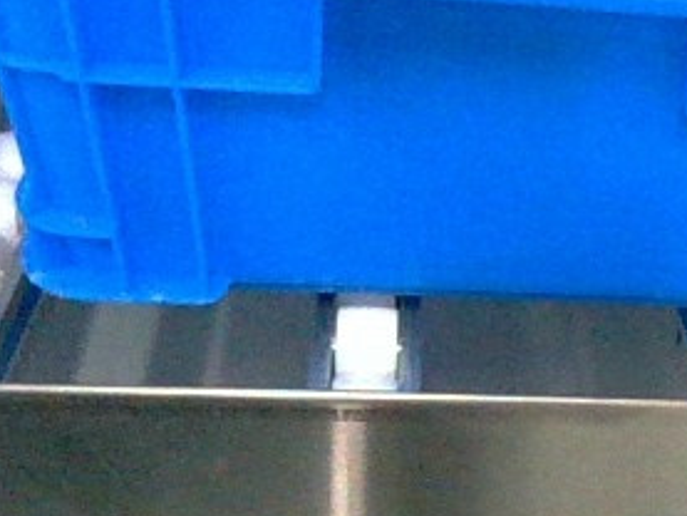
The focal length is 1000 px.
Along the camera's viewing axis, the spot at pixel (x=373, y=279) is 33.5cm out.
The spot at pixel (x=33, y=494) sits 33.0cm from the camera.
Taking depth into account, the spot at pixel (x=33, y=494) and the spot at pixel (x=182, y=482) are 4.7cm apart.
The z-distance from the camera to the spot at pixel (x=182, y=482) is 32.7cm.
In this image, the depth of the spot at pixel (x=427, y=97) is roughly 28.8cm.
